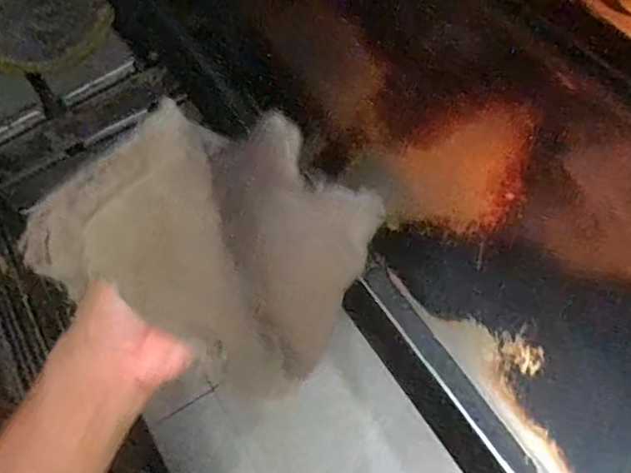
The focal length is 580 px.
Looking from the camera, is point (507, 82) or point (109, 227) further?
point (507, 82)

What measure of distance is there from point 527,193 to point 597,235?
0.201 feet

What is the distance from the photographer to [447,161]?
486mm

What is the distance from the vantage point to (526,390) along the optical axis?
38.7 centimetres

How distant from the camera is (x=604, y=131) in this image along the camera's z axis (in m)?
0.508

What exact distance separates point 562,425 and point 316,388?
99.4 centimetres

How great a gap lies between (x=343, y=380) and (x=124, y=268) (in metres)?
1.067

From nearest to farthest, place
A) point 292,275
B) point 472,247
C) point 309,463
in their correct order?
point 292,275
point 472,247
point 309,463

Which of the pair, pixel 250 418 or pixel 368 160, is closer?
pixel 368 160

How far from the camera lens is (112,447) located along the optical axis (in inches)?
13.54

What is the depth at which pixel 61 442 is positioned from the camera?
0.325 meters

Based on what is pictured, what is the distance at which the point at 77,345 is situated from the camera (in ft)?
1.069

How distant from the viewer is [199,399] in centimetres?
134.9

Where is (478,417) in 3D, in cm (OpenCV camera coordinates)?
(10.7, 11.9, 38.3)

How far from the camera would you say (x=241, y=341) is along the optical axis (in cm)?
35.0

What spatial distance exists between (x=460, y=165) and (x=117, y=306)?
0.971ft

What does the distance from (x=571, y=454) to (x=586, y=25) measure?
428 millimetres

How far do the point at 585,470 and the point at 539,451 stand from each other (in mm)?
29

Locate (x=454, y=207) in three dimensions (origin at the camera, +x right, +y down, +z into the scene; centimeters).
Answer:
(11.0, -2.3, 46.2)

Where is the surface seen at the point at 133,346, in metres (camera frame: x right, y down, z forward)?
(-0.104, 0.063, 0.334)

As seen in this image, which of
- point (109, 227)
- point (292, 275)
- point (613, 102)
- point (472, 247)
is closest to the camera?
point (109, 227)

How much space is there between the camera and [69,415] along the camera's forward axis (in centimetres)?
32.6

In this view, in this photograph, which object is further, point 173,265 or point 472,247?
point 472,247
